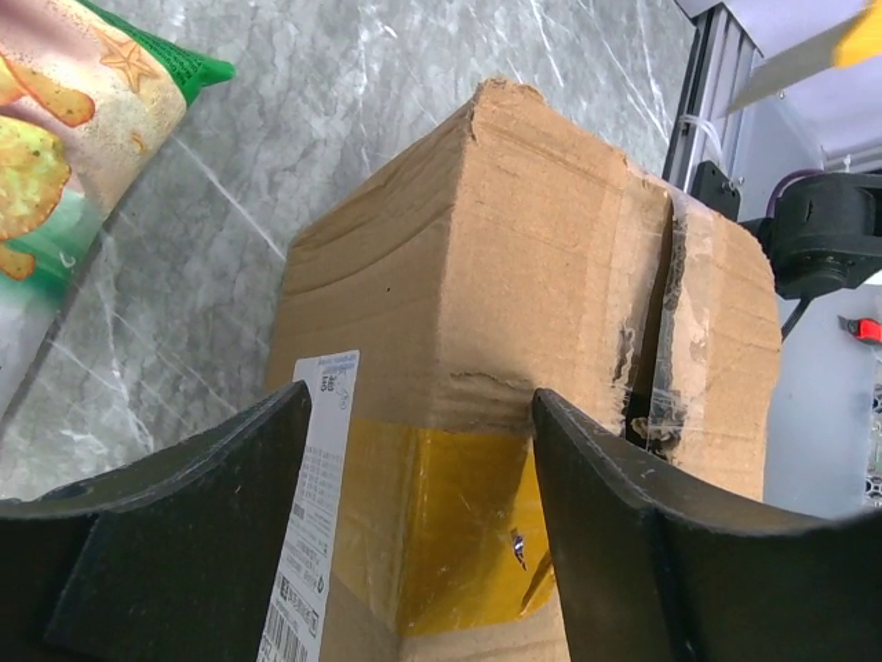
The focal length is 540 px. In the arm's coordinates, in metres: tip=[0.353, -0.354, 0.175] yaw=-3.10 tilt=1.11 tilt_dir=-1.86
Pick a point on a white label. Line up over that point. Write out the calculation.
White label: pixel (295, 617)
Spot straight below the gripper: (417, 398)
Offset right in the image ≈ -0.010 m
Offset up in the image ≈ -0.076 m
Image right, in the arm's axes = (cos(yaw), sin(yaw)) = (cos(-3.10), sin(-3.10)) = (-0.999, -0.042)
Image up, in the arm's axes = (-sin(yaw), cos(yaw)) = (0.042, -0.999)
Move = offset right × image right + offset up × image up = -0.010 × (-0.999, -0.042) + (-0.076) × (0.042, -0.999) = (0.007, 0.076) m
Target = tip + move = (0.353, -0.354) + (0.007, 0.076) = (0.360, -0.278) m
Distance to move = √(0.007² + 0.076²) = 0.076 m
Lined up before the move (within 0.02 m)? 0.076 ≥ 0.02, so no
